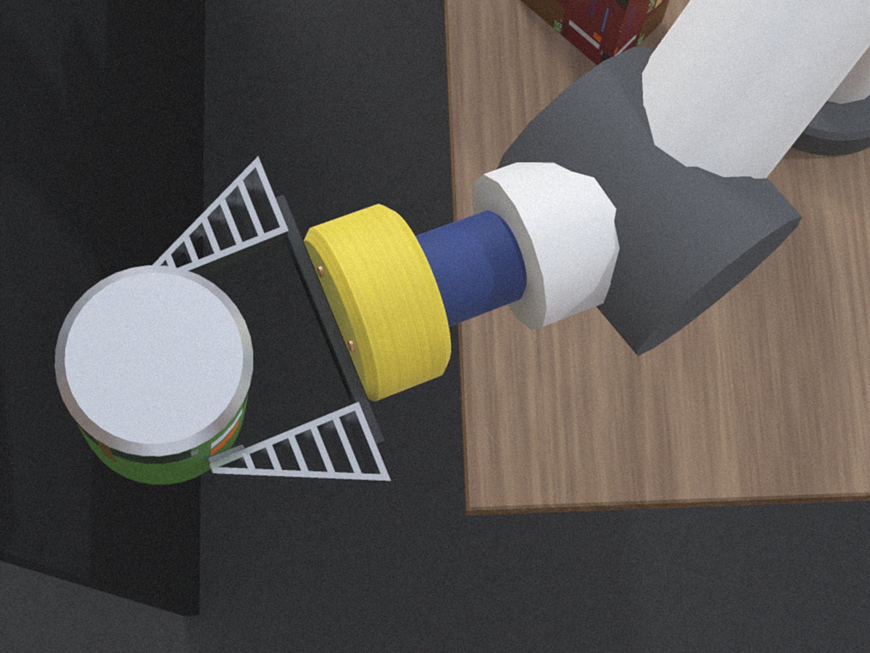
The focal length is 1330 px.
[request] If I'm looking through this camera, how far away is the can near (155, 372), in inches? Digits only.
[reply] 19.7
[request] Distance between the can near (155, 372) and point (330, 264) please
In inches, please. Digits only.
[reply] 3.4
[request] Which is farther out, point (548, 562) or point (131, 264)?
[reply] point (548, 562)
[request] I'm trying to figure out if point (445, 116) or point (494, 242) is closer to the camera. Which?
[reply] point (494, 242)
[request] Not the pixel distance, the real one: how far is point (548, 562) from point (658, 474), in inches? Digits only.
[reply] 33.8
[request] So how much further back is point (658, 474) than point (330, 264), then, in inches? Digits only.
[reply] 13.6
